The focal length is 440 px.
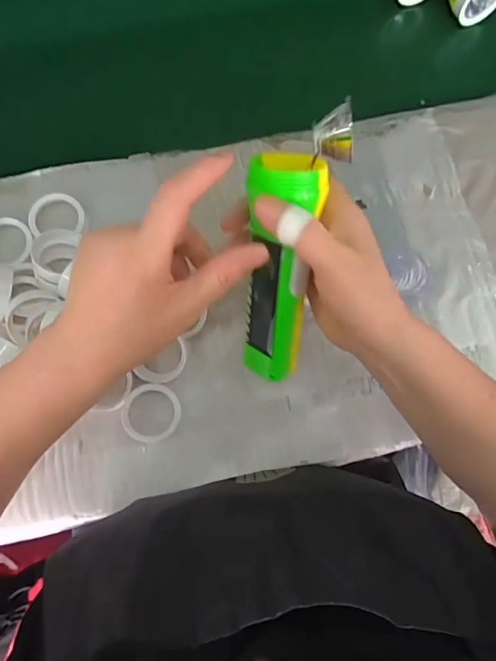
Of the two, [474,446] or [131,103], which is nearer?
[474,446]

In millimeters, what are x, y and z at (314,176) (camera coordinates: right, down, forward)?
(39, -89, 265)

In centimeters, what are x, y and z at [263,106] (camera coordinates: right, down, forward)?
(1.9, -28.5, 58.2)

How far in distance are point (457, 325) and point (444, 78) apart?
0.297 m

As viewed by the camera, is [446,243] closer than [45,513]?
No

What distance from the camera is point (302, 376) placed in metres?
0.408

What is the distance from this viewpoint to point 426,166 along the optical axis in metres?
0.459

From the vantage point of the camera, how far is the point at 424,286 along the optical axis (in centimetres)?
43.2

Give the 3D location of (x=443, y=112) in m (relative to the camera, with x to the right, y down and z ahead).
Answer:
(0.198, -0.220, 0.465)

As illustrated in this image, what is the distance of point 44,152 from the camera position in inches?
22.53

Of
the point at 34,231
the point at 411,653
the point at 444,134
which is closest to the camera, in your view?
the point at 411,653

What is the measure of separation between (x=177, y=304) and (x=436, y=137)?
35.5 centimetres

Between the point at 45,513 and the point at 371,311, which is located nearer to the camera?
the point at 371,311

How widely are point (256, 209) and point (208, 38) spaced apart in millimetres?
414

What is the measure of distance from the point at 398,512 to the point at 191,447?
0.196 m

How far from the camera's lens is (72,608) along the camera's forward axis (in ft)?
0.669

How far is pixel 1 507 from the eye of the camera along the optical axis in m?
0.288

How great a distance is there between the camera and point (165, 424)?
0.391m

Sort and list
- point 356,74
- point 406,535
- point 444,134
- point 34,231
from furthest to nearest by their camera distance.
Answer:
point 356,74 > point 444,134 > point 34,231 > point 406,535

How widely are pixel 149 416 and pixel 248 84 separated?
439 mm

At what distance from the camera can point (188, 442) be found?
392 mm

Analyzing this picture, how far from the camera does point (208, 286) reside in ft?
0.862

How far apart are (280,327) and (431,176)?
0.259m
